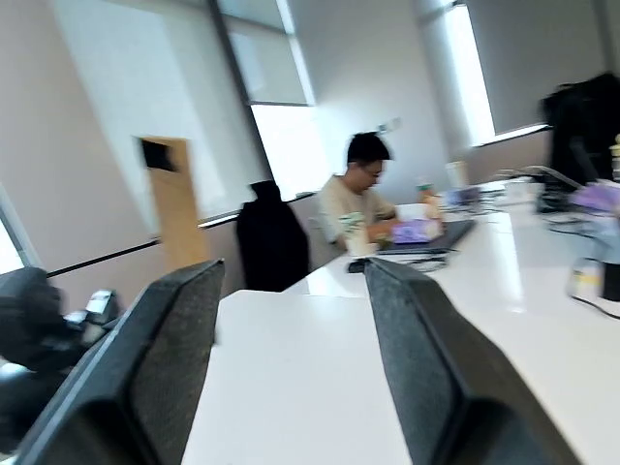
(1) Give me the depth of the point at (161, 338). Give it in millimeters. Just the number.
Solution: 61
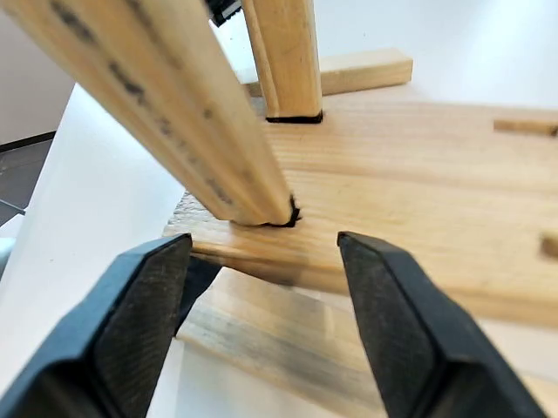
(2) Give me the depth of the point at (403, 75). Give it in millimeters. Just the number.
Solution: 214
